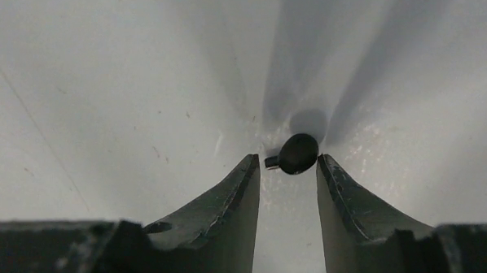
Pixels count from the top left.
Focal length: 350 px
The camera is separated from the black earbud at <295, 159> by 5.7 in.
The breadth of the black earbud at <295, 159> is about 0.7 in.
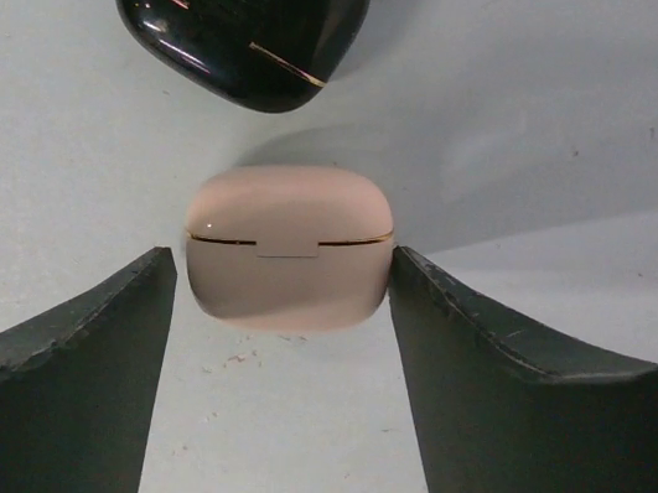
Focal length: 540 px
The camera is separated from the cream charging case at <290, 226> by 5.1 in.
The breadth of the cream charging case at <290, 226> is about 2.0 in.
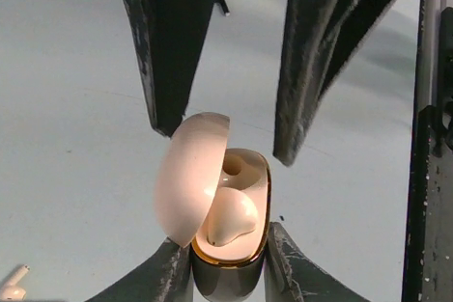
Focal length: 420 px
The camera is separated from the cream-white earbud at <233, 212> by 4.6 in.
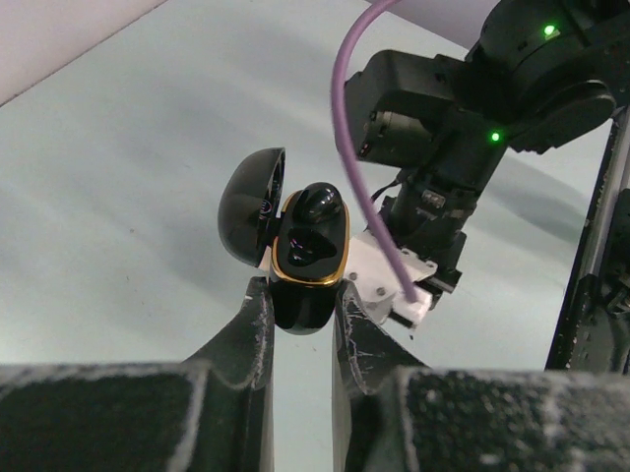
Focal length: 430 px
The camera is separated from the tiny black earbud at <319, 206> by 4.8 in.
